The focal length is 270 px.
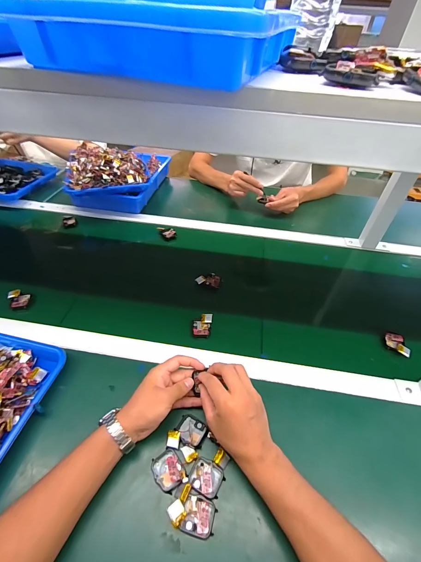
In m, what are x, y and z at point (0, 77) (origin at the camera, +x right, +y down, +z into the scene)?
(-0.192, -0.185, 0.245)

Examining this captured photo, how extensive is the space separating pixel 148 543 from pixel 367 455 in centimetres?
31.9

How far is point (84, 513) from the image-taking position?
1.094 feet

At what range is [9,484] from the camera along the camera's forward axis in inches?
14.49

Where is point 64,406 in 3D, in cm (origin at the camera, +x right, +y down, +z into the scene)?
(-23.6, 20.3, 43.4)

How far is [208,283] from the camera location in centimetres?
62.4

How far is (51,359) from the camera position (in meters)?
0.461

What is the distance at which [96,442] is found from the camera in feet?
1.126

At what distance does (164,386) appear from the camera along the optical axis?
40.2 cm

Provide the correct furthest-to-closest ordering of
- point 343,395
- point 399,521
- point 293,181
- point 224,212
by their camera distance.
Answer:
point 293,181, point 224,212, point 343,395, point 399,521

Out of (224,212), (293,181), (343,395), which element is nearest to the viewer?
(343,395)

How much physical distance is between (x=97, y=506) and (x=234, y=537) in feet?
0.582

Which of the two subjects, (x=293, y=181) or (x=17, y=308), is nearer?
(x=17, y=308)

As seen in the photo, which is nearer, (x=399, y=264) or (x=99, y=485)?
(x=99, y=485)

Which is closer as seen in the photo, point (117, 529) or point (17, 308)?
point (117, 529)

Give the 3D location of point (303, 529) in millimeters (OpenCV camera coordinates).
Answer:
(103, 275, 297)

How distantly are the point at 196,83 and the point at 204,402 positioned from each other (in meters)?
0.379

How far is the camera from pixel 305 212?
994 mm

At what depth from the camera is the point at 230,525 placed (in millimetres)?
340

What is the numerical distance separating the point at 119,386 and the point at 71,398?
7.7 centimetres

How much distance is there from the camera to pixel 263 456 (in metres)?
0.341

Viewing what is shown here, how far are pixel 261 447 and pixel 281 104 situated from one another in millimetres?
382

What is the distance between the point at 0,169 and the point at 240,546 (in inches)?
46.63
